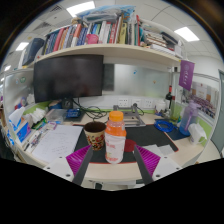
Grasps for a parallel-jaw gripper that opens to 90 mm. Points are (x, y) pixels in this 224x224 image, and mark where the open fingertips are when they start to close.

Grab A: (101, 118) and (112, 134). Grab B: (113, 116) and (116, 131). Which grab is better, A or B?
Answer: B

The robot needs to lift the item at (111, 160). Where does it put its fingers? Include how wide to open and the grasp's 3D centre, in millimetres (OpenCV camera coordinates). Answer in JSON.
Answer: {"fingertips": [[103, 124], [127, 125]], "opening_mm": 69, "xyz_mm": [9, 37, 244]}

